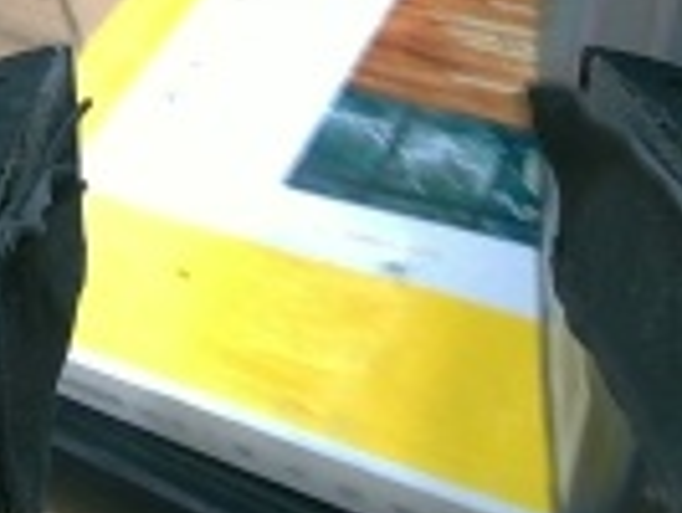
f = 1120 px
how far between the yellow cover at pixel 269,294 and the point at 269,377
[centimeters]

1.9 cm

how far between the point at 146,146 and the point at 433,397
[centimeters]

9.1 cm

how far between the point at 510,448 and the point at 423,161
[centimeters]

6.9 cm

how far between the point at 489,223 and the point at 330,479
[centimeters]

6.1 cm

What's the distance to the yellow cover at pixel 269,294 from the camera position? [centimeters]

21.9 cm

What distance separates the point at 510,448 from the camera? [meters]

0.192 m

